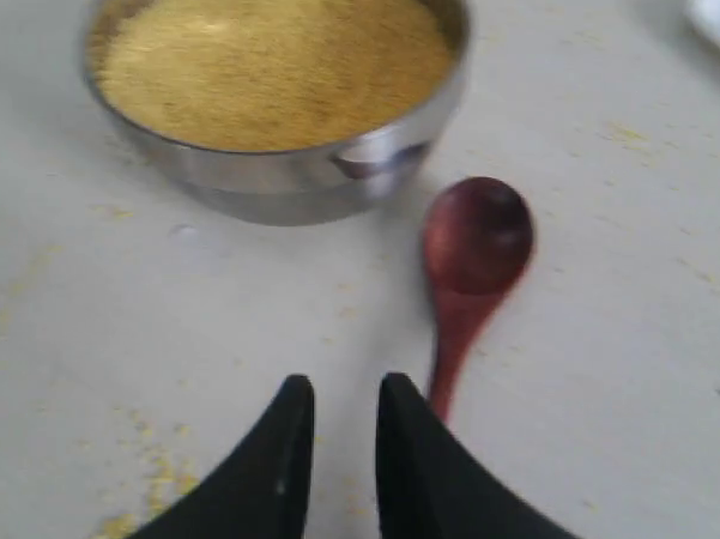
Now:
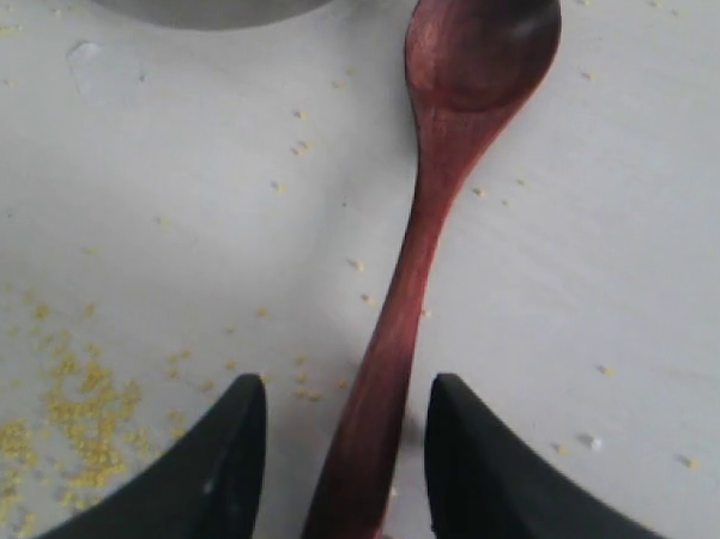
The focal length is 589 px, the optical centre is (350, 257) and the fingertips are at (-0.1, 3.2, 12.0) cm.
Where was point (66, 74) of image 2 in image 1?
[169, 248]
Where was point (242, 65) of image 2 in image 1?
[302, 248]
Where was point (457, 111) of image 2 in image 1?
[463, 293]
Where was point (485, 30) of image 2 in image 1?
[483, 235]
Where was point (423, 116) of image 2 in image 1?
[438, 294]
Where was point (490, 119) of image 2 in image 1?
[488, 299]
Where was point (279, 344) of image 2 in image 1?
[331, 467]
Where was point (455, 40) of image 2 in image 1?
[460, 241]
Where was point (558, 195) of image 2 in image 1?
[545, 361]
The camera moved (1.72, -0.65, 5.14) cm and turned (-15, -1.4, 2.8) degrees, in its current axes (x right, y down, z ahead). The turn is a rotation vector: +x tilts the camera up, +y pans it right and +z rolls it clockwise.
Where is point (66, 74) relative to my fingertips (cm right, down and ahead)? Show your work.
Match in image 1: (169, 248)
Lens distortion: small
Without the rotation = (169, 248) rotated by (15, 1.4, -2.8) degrees = (174, 99)
Disparity in x = 174 - 66 = 108 px
Pixels from centre = 174 - 350 = -176 px
Depth = (focal length * move right - pixels from centre * move ahead) / disparity = (589 * 1.72 - (-176) * 5.14) / 108 = (1013.08 - (-904.64)) / 108 = 1917.72 / 108 = 17.8 cm
Right of the camera = (x - centre x) * depth / focal length = (66 - 350) * 17.8 / 589 = -8.6 cm
Down from the camera = (y - centre y) * depth / focal length = (74 - 257) * 17.8 / 589 = -5.5 cm
From the fingertips = (right, down, depth) - fingertips = (-8.6, -5.5, 17.8) - (-0.1, 3.2, 12.0) = (-8.5, -8.7, 5.8) cm
Between the fingers? no
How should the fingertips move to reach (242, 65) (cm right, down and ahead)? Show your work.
Match in image 1: (302, 248)
Lens distortion: small
Without the rotation = (302, 248) rotated by (15, 1.4, -2.8) degrees = (311, 92)
Disparity in x = 311 - 242 = 69 px
Pixels from centre = 311 - 350 = -39 px
Depth = (focal length * move right - pixels from centre * move ahead) / disparity = (589 * 1.72 - (-39) * 5.14) / 69 = (1013.08 - (-200.46)) / 69 = 1213.54 / 69 = 17.6 cm
Right of the camera = (x - centre x) * depth / focal length = (242 - 350) * 17.6 / 589 = -3.2 cm
Down from the camera = (y - centre y) * depth / focal length = (65 - 257) * 17.6 / 589 = -5.7 cm
From the fingertips = (right, down, depth) - fingertips = (-3.2, -5.7, 17.6) - (-0.1, 3.2, 12.0) = (-3.1, -8.9, 5.6) cm
Between the fingers? no
